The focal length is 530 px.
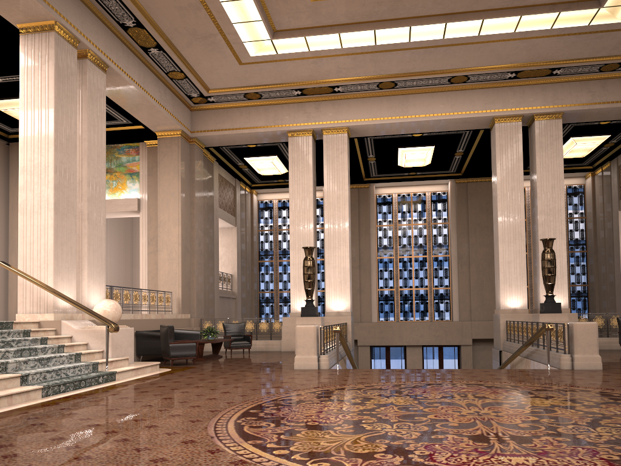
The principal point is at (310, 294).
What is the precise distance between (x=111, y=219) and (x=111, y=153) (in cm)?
637

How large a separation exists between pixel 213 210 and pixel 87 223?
301 inches

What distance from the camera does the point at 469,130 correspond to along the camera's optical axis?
15681 mm

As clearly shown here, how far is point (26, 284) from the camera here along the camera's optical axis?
375 inches

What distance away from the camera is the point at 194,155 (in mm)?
15969

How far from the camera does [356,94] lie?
49.4 ft

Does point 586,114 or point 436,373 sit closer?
point 436,373

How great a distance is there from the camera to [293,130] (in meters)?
15.4

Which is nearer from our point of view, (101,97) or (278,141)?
(101,97)

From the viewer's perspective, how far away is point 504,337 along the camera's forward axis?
46.3 feet

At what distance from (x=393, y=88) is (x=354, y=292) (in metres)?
8.97

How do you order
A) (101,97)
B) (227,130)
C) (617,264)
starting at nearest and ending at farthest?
(101,97) < (227,130) < (617,264)

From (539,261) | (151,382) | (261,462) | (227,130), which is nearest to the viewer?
(261,462)

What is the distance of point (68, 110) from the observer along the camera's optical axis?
10000 mm

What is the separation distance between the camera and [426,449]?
3893 millimetres

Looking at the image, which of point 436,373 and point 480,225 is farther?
point 480,225

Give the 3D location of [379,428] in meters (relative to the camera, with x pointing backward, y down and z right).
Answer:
(-4.67, 1.17, 0.61)

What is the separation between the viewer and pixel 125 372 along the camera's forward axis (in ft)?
28.9

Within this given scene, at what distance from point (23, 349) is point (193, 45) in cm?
824

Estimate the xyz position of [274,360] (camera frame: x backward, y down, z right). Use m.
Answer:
(-12.07, 1.48, -0.82)

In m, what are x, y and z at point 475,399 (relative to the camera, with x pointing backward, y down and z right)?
(-6.15, 1.21, 1.90)

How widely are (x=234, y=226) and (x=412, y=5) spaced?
11207mm

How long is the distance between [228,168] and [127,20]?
8.41 meters
